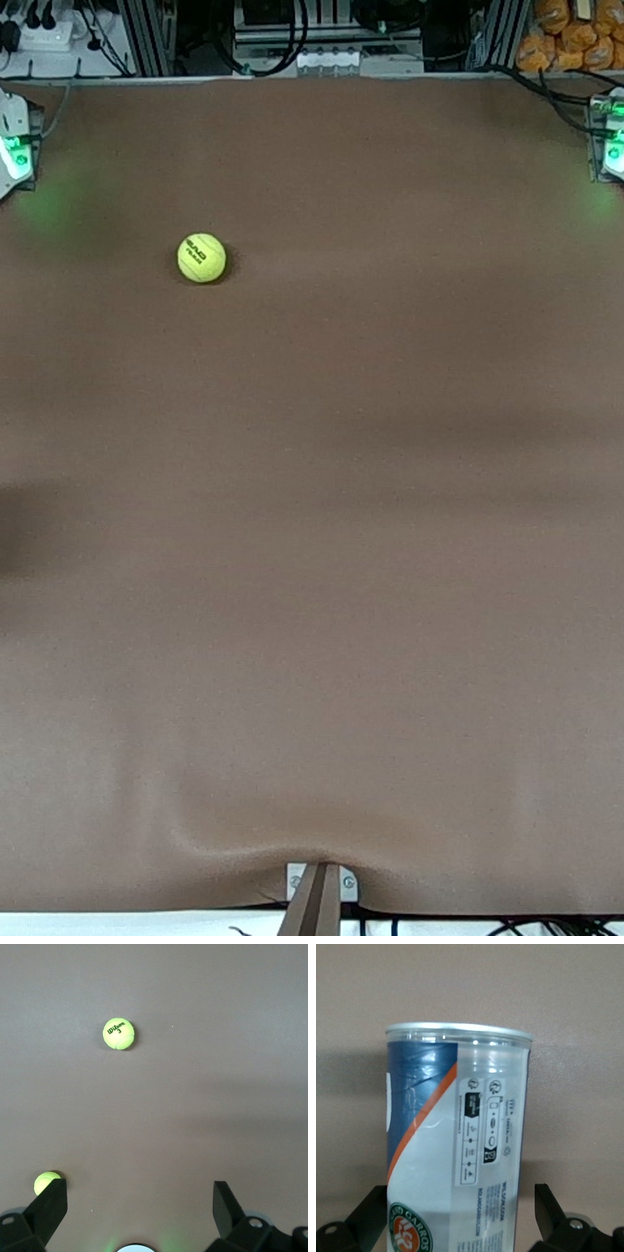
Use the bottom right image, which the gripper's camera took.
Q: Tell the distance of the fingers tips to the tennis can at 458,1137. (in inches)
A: Approx. 3.0 in
